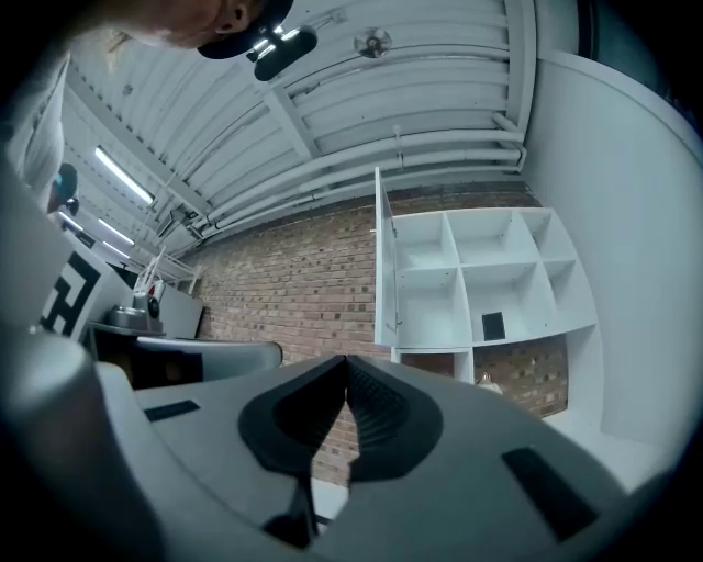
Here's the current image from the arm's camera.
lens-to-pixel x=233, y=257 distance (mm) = 1800
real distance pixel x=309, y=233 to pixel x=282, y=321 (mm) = 809
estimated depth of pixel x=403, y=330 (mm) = 805
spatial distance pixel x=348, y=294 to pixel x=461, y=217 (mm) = 812
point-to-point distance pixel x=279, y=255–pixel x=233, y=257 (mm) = 840
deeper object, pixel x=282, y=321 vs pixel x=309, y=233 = pixel x=309, y=233
